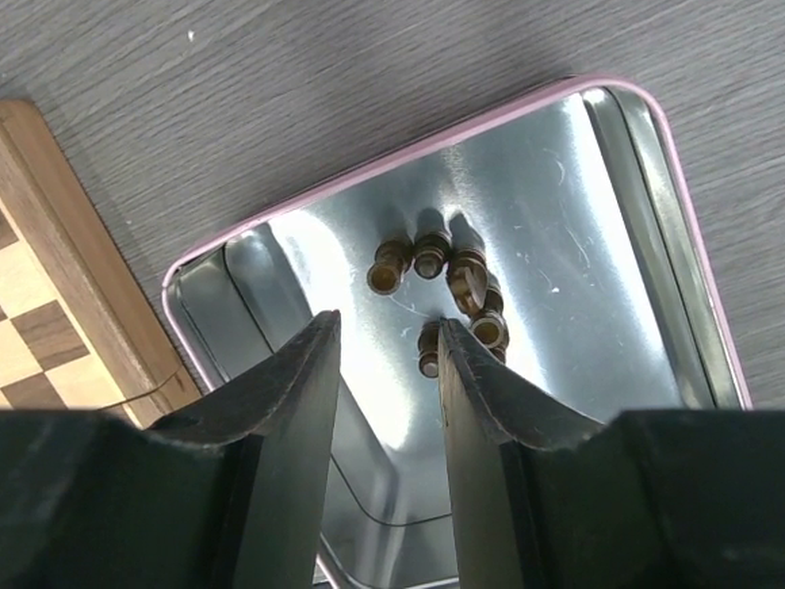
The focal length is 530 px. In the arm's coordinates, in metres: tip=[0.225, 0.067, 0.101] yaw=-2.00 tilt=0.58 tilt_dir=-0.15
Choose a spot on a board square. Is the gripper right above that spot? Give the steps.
Board square: at (45, 328)
Where the gripper would land: (418, 262)
Offset right in the image: about -0.175 m
Offset up in the image: about -0.044 m
Image right, in the arm's axes = (cos(yaw), sin(yaw)) = (cos(-2.00), sin(-2.00)) = (-0.416, -0.909)
Image up, in the arm's axes = (-sin(yaw), cos(yaw)) = (0.909, -0.416)
Move = offset right * image right + offset up * image up = -0.175 * (-0.416, -0.909) + (-0.044) * (0.909, -0.416) = (0.033, 0.177) m
Goal = tip + move = (0.225, 0.067) + (0.033, 0.177) = (0.258, 0.244) m
Length of the move = sqrt(0.033^2 + 0.177^2) = 0.180 m
Lined up (within 0.02 m)? 0.180 >= 0.02, so no
